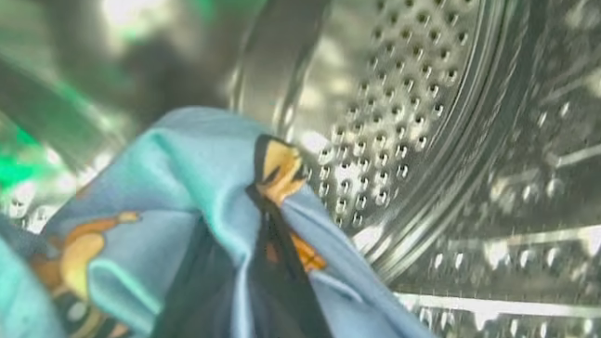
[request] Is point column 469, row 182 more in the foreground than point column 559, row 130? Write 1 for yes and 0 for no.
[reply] 0
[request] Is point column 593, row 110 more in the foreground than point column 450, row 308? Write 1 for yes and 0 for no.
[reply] 1
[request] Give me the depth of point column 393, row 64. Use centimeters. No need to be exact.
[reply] ~33 centimeters
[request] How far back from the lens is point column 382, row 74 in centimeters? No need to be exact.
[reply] ~33 centimeters
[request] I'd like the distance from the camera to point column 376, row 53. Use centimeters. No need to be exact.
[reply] ~32 centimeters
